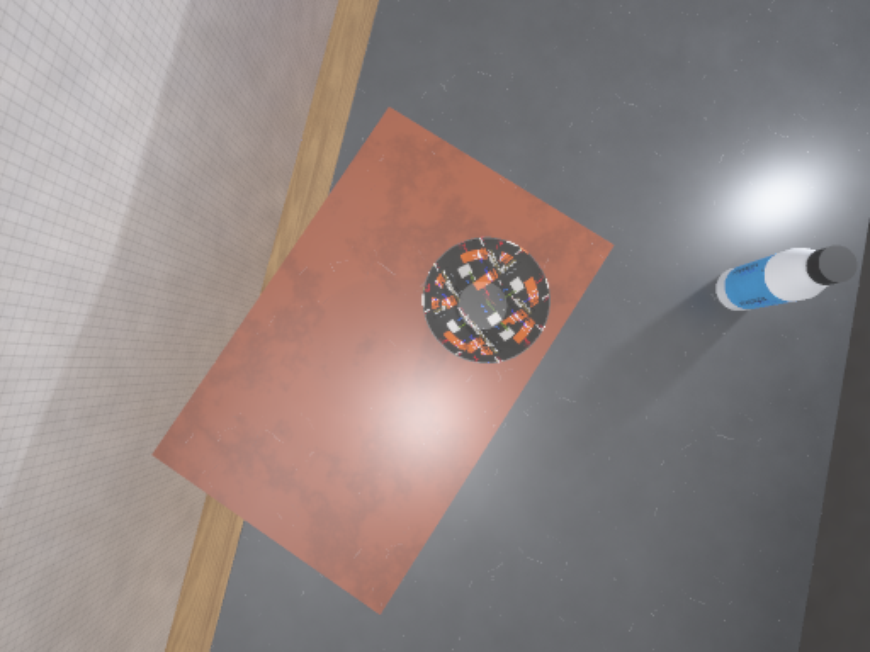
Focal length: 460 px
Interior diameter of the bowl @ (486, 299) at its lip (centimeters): 12.1 cm
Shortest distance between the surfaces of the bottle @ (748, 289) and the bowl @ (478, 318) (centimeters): 18.7 cm
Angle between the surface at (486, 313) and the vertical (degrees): 90 deg
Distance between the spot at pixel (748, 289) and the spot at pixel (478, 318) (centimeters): 25.9 cm
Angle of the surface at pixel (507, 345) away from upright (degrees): 38 deg
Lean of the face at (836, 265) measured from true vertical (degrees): 90 deg
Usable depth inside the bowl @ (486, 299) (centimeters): 4.4 cm
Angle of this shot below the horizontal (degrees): 85 deg
